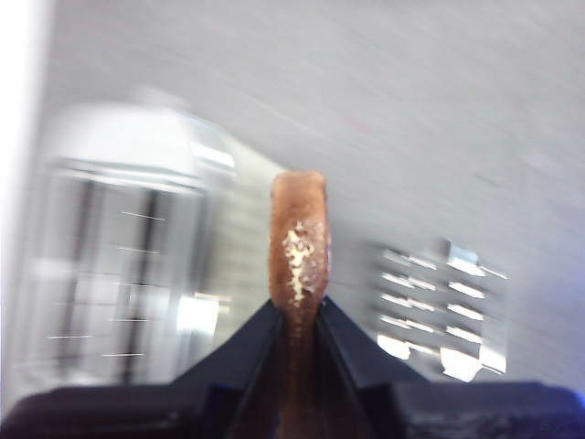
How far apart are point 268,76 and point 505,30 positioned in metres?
0.236

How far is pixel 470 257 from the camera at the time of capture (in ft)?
1.188

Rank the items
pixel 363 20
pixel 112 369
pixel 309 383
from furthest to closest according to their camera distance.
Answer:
pixel 363 20 → pixel 112 369 → pixel 309 383

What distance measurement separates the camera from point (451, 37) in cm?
39.0

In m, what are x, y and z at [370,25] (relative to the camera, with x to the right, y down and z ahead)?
(0.072, -0.197, 0.422)

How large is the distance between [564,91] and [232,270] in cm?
31.1

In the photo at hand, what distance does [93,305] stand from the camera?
0.943 ft

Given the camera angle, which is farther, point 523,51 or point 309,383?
point 523,51

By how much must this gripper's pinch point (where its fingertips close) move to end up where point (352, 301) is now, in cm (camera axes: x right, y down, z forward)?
(5.1, 5.1, 26.6)

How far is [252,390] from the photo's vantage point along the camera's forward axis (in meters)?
0.083

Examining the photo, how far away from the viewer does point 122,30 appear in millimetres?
549

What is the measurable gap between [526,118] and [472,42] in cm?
8.7

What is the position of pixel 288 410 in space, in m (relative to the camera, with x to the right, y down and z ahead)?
(-0.003, 0.051, 0.111)

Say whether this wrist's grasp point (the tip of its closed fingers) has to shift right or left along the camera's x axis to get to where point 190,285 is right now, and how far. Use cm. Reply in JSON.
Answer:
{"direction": "left", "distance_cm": 6.7}

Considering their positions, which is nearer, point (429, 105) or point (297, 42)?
point (429, 105)

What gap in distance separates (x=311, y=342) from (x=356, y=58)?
374 mm

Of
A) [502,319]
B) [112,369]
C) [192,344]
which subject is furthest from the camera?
[502,319]

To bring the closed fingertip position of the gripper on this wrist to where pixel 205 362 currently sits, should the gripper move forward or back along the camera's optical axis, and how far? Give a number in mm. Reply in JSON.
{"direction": "back", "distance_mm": 45}

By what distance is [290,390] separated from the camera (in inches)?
4.38

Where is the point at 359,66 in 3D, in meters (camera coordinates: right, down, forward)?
(0.061, -0.156, 0.422)

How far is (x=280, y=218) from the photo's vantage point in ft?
0.373

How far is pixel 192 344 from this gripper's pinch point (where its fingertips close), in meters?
0.149

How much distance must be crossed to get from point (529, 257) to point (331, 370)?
1.010 feet

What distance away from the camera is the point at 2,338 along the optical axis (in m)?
0.580

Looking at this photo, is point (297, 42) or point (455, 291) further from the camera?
point (297, 42)

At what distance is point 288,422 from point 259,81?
1.361 feet

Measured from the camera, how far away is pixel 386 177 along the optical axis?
399mm
